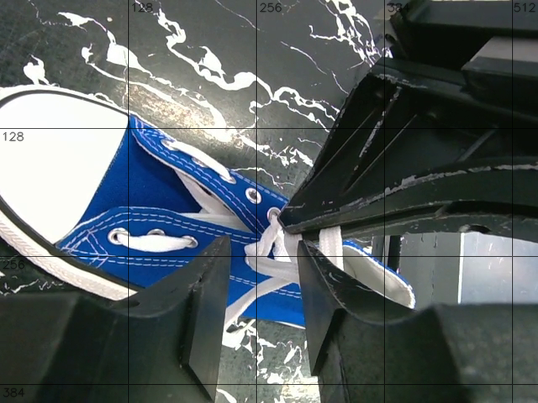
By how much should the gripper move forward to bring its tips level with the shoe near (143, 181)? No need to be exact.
3 cm
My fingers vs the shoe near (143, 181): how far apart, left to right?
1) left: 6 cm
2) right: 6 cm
1
